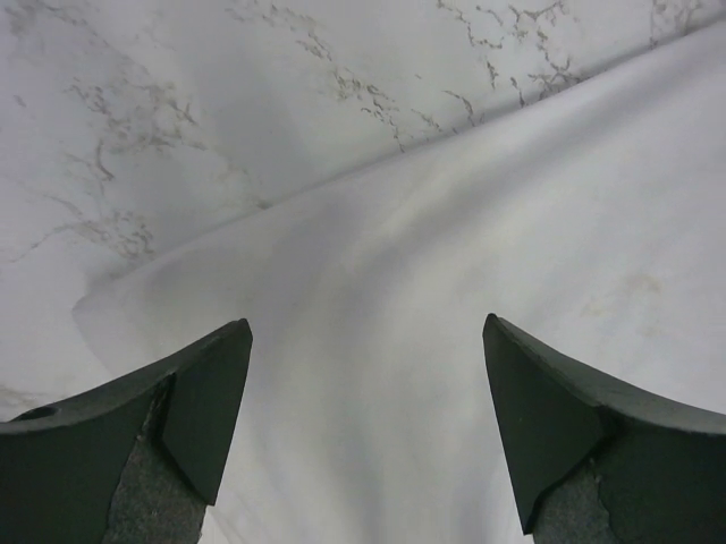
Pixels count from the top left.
In the actual world, the point at x=585, y=168 is how far from the point at x=188, y=307? Roughly is fine.
roughly 18 centimetres
In the actual world, the point at x=306, y=460 is how far from the point at x=644, y=73? Roughly is fine.
roughly 23 centimetres
In the actual world, the point at x=271, y=141 is how far from the point at x=583, y=502? Roughly is fine.
roughly 15 centimetres
distance camera the point at x=585, y=168
Roughly is fine.
roughly 20 centimetres
